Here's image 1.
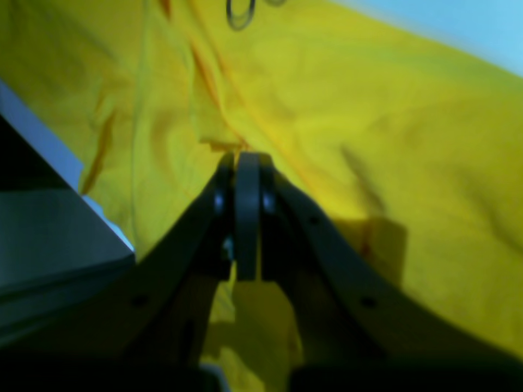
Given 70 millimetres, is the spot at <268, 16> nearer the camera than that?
no

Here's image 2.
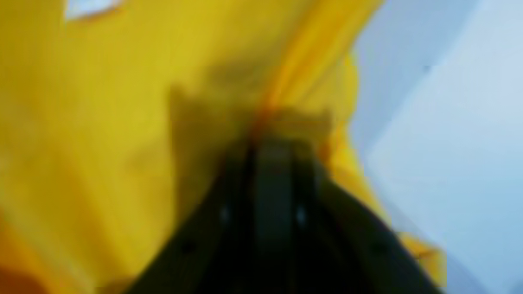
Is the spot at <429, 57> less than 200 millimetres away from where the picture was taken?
yes

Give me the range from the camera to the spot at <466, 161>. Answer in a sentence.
The spot at <466, 161> lies at roughly 139 millimetres from the camera.

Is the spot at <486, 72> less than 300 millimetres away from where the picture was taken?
yes

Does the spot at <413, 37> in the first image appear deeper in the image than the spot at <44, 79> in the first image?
no

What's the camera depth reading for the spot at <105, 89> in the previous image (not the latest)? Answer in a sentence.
The distance between the lens and the spot at <105, 89> in the previous image (not the latest) is 223 millimetres.

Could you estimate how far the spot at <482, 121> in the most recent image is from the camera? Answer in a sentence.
The spot at <482, 121> in the most recent image sits 136 millimetres from the camera.

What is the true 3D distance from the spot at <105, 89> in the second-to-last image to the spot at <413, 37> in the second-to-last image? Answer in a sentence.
The direct distance between the spot at <105, 89> in the second-to-last image and the spot at <413, 37> in the second-to-last image works out to 207 millimetres.

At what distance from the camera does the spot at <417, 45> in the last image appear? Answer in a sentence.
The spot at <417, 45> in the last image lies at roughly 140 millimetres from the camera.

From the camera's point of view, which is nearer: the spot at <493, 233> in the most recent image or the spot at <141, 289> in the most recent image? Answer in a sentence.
Looking at the spot at <493, 233> in the most recent image and the spot at <141, 289> in the most recent image, what sits nearer the lens is the spot at <141, 289> in the most recent image.

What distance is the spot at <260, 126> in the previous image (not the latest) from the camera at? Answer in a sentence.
The spot at <260, 126> in the previous image (not the latest) has a depth from the camera of 163 millimetres.

